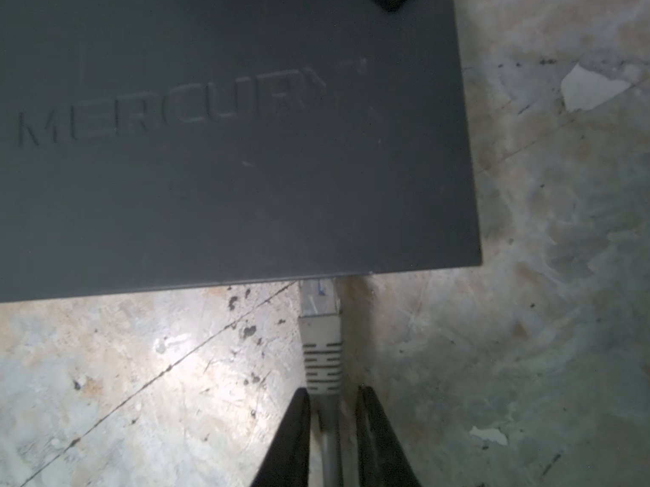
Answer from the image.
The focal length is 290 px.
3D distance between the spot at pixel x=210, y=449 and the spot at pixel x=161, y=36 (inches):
5.1
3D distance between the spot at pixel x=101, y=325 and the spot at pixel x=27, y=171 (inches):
2.2
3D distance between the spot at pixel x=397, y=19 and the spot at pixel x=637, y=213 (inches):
3.7
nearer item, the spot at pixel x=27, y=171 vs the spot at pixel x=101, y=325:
spot at pixel x=27, y=171
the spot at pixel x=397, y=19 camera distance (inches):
3.1
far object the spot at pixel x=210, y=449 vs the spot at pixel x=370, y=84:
spot at pixel x=210, y=449
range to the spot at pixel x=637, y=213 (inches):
3.6
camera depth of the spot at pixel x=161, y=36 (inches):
3.5
